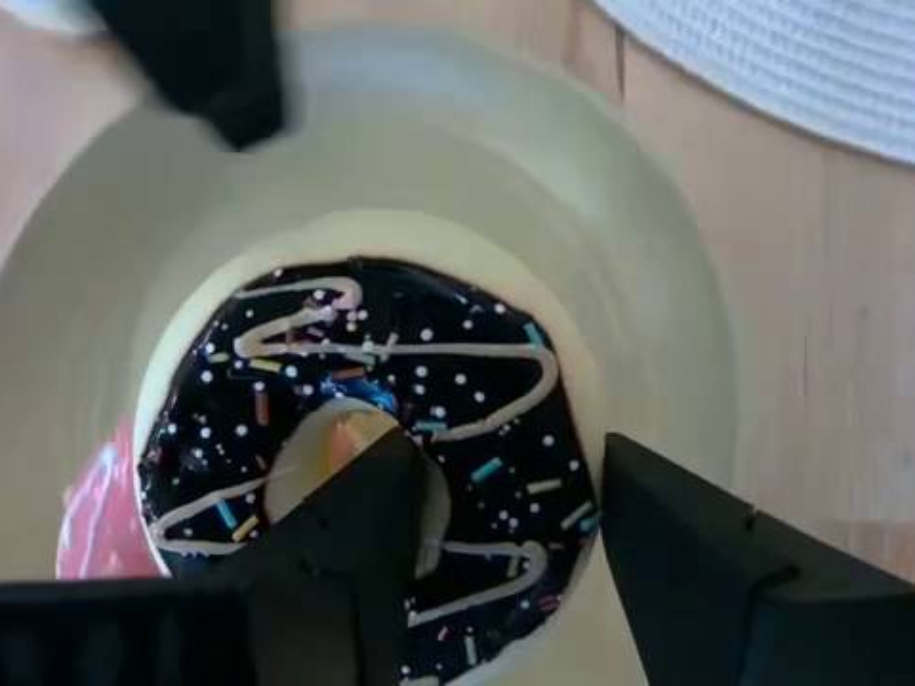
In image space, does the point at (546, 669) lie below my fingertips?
yes
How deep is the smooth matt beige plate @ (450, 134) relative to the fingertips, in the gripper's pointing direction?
8.5 centimetres
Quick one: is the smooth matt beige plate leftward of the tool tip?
yes
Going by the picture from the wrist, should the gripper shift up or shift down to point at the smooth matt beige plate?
up
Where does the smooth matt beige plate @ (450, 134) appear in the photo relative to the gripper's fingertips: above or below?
above
